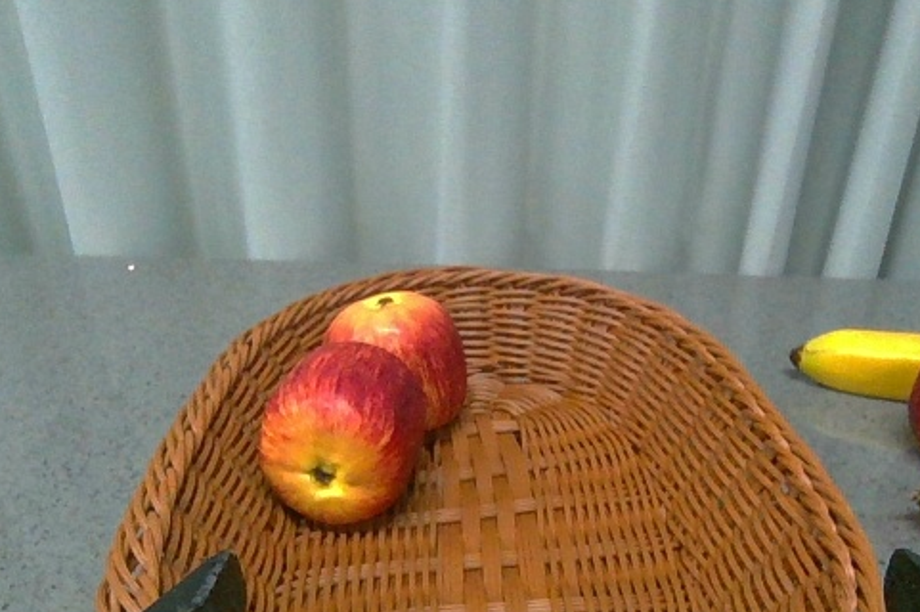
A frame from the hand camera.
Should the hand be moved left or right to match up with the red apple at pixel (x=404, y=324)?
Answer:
left
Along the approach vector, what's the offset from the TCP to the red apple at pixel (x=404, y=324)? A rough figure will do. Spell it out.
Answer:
twenty-four centimetres
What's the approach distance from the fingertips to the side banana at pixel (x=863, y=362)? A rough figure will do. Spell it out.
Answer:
thirty-three centimetres
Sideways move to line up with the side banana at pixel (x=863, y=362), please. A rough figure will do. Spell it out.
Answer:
twenty-two centimetres right
